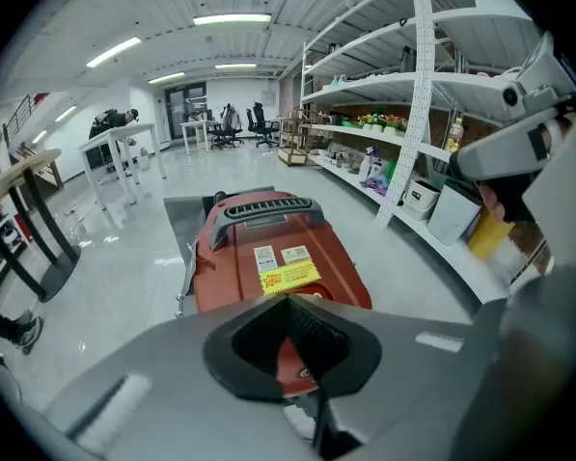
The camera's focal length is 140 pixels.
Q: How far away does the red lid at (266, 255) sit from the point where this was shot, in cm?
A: 15.5 cm.
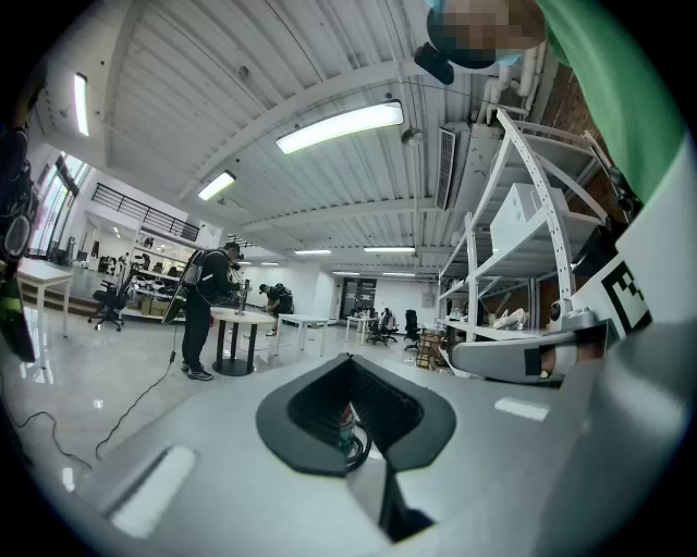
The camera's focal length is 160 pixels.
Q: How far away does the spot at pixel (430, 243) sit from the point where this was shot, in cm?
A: 402.2 cm.
